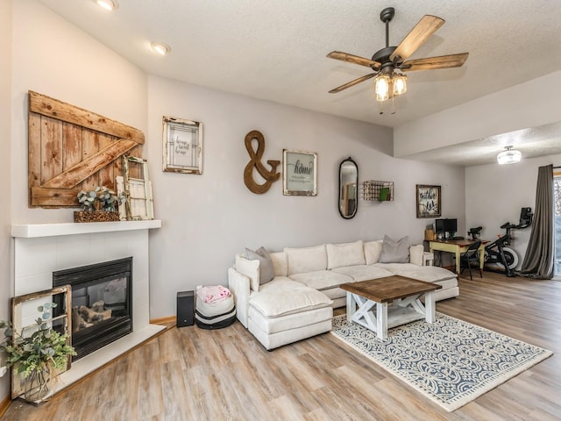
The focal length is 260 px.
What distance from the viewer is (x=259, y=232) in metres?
3.86

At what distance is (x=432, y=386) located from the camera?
79.7 inches

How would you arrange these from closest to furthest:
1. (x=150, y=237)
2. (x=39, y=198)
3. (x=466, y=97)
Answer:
(x=39, y=198)
(x=150, y=237)
(x=466, y=97)

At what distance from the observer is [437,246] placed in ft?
17.8

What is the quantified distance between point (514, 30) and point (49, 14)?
13.1 feet

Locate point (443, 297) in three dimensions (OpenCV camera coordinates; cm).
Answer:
(237, 127, 385)

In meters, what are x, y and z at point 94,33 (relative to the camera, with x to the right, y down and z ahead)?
(-1.74, -1.65, 2.46)

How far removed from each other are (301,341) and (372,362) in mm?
724

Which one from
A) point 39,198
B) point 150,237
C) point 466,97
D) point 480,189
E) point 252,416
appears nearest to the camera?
point 252,416

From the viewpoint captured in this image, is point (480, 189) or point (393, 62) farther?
point (480, 189)

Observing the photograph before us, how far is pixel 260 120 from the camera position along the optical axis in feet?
12.7

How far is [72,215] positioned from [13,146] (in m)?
0.67

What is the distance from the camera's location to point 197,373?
2.23 m

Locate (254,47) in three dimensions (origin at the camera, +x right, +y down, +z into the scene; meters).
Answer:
(-0.26, -1.63, 2.64)

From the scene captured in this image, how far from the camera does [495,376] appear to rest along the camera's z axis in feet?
7.01

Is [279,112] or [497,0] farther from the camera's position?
[279,112]

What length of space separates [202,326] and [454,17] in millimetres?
3862

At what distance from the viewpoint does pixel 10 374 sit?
1.88 metres

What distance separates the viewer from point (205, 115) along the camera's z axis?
11.4 ft

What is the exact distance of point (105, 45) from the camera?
2.62 meters

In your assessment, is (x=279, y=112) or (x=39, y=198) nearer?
(x=39, y=198)

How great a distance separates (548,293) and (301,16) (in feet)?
17.9

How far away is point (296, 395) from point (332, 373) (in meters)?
0.41
